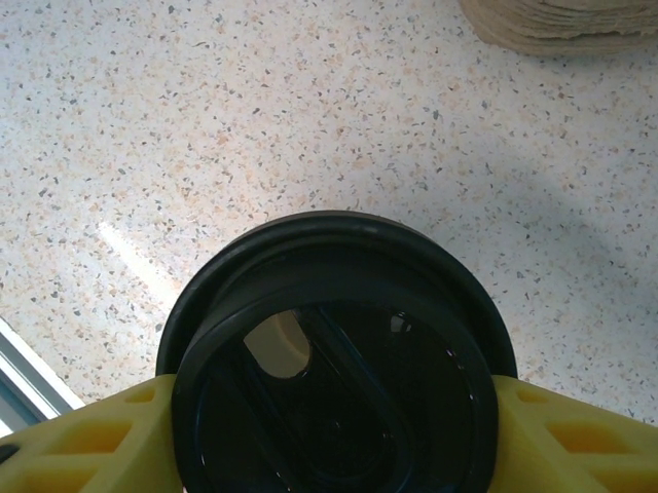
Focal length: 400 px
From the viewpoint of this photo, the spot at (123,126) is 22 centimeters away.
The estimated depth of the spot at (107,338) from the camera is 23 centimeters.
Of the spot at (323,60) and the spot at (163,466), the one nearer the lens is the spot at (163,466).
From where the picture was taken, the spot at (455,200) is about 22 centimeters away.
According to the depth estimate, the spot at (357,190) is 22 centimeters from the camera.
